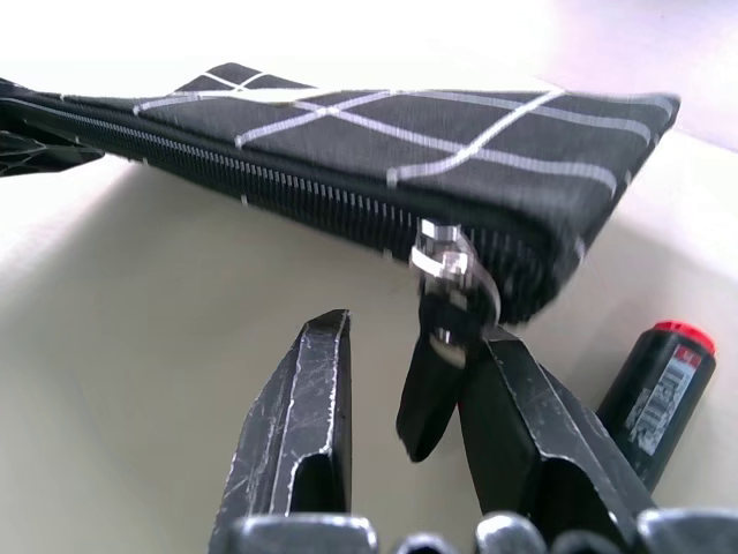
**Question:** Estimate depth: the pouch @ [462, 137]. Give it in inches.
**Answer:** 4 inches

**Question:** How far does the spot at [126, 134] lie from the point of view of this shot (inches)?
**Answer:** 4 inches

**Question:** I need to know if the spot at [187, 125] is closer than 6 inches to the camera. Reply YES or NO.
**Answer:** YES

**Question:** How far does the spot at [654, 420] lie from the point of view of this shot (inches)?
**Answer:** 5 inches

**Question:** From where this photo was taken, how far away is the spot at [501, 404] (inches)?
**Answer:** 3 inches

